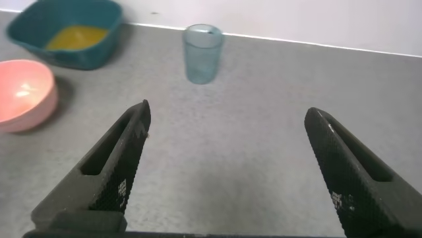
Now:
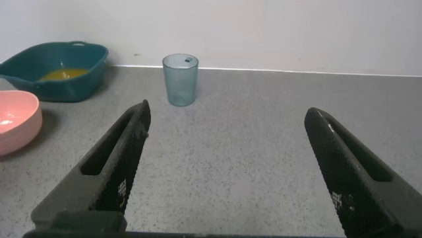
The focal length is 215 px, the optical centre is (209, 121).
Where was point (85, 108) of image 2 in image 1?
[100, 78]
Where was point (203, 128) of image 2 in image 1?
[221, 114]
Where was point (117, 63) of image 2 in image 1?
[133, 21]
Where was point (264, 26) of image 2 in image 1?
out of view
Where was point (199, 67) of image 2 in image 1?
[223, 32]
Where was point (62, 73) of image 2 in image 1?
[75, 32]
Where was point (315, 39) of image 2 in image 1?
[367, 10]
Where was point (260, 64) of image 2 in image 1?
[293, 34]
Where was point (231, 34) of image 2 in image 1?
out of view
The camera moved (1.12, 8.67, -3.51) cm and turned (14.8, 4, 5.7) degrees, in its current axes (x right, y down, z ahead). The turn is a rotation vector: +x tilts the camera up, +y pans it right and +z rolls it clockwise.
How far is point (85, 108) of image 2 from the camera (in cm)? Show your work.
Same point in image 1: (100, 78)
Lens distortion: small
Corrected for the turn = (100, 78) rotated by (-14.8, -4, -5.7) degrees = (81, 146)
Parallax in y = 146 − 108 = 38 px
Pixels from centre = 146 − 121 = 25 px
Depth = (focal length × move down − pixels from centre × move ahead) / parallax = (215 × 8.67 − 25 × (-3.51)) / 38 = (1864.05 − (-87.75)) / 38 = 1951.8 / 38 = 51.4 cm
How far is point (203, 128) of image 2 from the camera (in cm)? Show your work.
Same point in image 1: (221, 114)
Lens distortion: small
Corrected for the turn = (221, 114) rotated by (-14.8, -4, -5.7) degrees = (208, 170)
Parallax in y = 170 − 128 = 42 px
Pixels from centre = 170 − 121 = 49 px
Depth = (focal length × move down − pixels from centre × move ahead) / parallax = (215 × 8.67 − 49 × (-3.51)) / 42 = (1864.05 − (-171.99)) / 42 = 2036.04 / 42 = 48.5 cm
